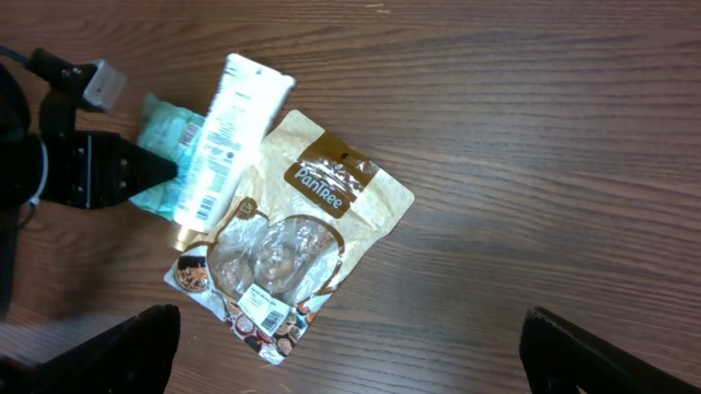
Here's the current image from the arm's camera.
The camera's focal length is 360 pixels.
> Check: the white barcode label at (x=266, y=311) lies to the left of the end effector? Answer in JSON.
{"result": true}
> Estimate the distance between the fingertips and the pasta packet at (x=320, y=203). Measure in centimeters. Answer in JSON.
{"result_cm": 25.5}
